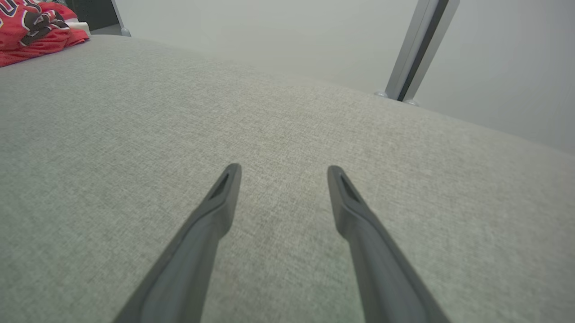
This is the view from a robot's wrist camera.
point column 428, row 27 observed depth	41.6 cm
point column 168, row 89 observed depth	22.0 cm
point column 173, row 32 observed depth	72.4 cm
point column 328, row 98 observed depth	23.3 cm
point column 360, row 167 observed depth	15.2 cm
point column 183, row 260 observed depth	6.1 cm
